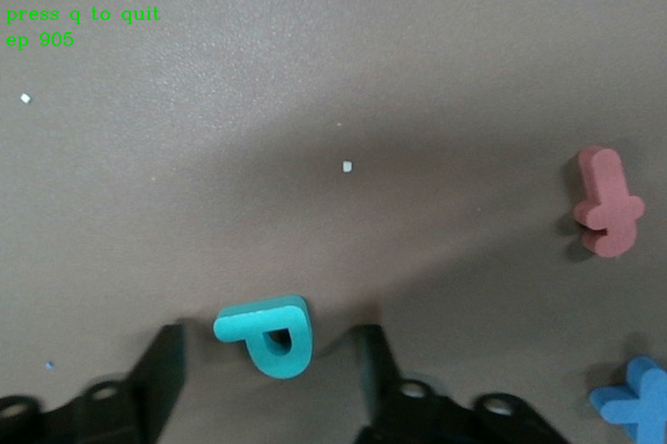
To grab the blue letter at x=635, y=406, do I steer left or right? right
